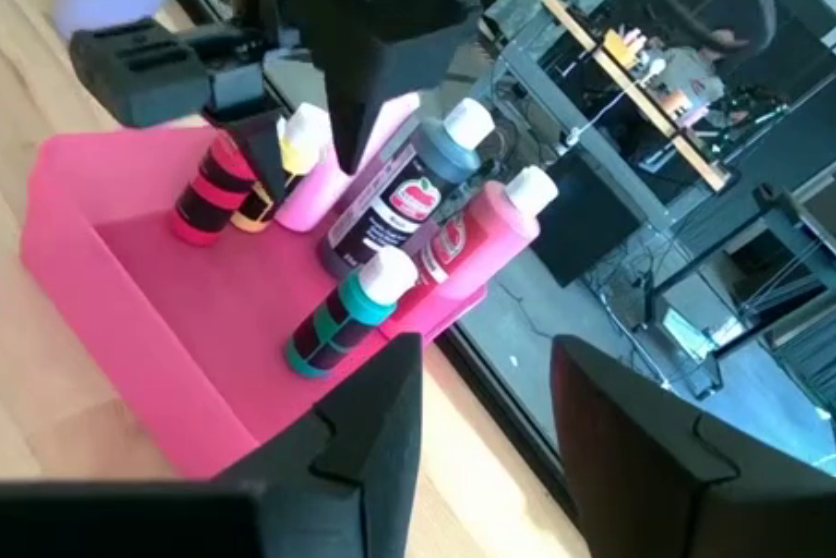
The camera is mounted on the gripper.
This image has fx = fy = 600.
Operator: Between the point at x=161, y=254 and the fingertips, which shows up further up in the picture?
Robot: the point at x=161, y=254
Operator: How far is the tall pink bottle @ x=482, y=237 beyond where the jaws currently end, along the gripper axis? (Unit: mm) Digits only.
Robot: 280
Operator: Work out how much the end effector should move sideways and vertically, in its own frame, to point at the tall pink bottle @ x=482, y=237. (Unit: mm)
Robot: right 19 / down 71
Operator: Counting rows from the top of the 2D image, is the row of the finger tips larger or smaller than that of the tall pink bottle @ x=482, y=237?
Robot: larger
